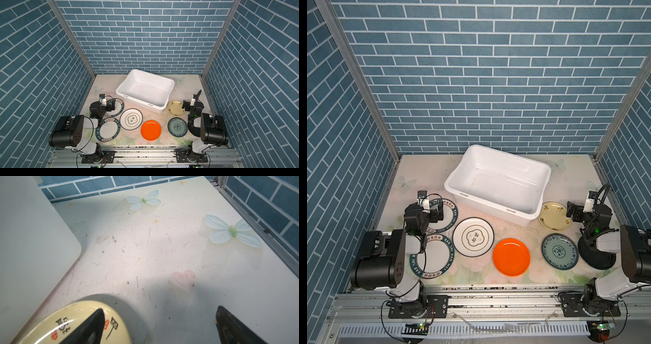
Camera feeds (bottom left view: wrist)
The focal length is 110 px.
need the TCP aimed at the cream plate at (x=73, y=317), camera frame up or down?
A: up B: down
B
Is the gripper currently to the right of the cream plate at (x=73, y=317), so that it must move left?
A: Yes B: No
A
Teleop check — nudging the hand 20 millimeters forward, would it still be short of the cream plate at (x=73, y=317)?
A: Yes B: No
A
